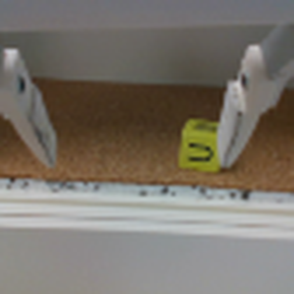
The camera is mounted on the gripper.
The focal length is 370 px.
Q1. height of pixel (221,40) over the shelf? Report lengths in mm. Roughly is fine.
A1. About 58 mm

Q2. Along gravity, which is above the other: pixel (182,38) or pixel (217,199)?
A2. Pixel (182,38)

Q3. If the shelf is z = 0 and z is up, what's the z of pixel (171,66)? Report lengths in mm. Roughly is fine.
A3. About 18 mm

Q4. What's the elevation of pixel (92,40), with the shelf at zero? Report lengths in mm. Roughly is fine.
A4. About 51 mm

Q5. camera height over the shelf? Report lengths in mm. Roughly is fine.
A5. About 176 mm

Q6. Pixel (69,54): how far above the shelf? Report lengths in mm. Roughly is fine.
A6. About 29 mm

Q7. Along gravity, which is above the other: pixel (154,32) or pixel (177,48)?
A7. Pixel (154,32)

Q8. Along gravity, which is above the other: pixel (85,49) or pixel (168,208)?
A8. Pixel (85,49)

